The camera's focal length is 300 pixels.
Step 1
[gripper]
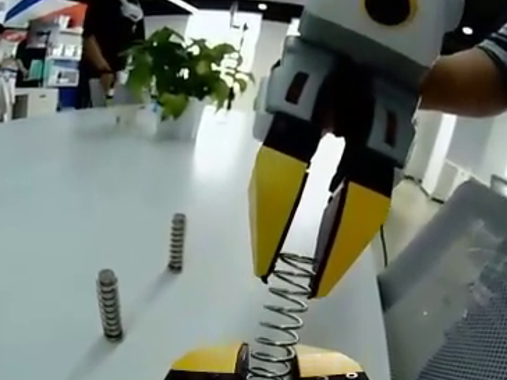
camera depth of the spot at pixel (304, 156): 0.118 m
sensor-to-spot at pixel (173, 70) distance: 0.768 m
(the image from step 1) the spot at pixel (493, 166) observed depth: 2.887 m
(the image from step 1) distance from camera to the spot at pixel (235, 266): 0.301 m
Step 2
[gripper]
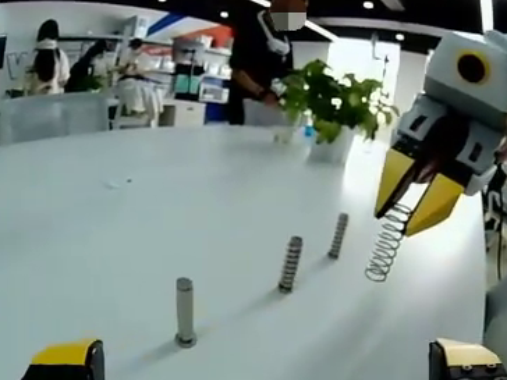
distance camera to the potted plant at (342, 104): 0.861 m
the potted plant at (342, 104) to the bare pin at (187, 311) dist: 0.827 m
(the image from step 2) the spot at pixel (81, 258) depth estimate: 0.275 m
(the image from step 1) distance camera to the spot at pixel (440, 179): 3.674 m
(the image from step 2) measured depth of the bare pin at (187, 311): 0.187 m
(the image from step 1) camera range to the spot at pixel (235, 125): 1.341 m
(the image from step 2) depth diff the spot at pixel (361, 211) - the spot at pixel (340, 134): -0.355 m
